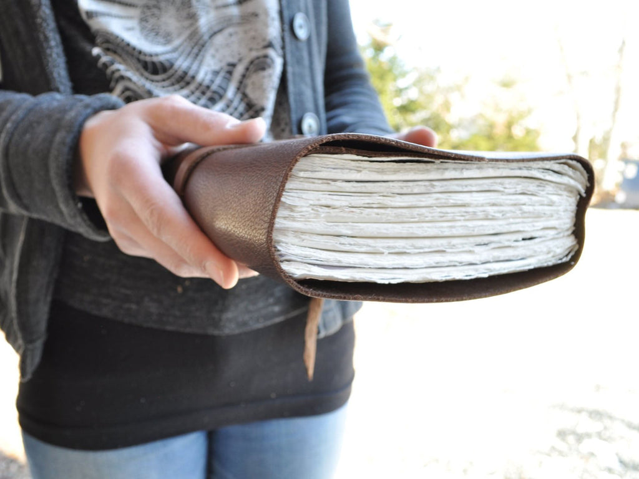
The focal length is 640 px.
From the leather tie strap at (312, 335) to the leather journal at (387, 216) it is 12 cm.
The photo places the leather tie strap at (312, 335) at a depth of 40 cm.
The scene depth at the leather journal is 31 cm.
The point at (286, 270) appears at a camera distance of 29 cm.
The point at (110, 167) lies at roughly 34 cm from the camera.
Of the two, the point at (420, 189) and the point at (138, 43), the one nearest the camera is the point at (420, 189).
